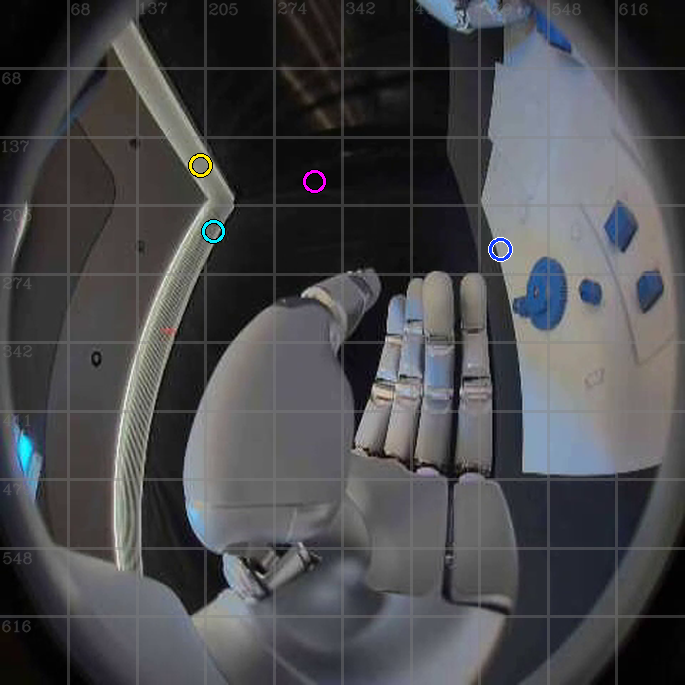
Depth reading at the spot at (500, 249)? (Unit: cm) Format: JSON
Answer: {"answer_cm": 25.1}
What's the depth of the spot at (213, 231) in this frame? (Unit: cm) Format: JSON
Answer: {"answer_cm": 134.5}
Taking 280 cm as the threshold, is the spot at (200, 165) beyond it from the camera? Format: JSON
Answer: {"answer": false}
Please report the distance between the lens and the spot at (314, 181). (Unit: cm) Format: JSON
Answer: {"answer_cm": 122.4}
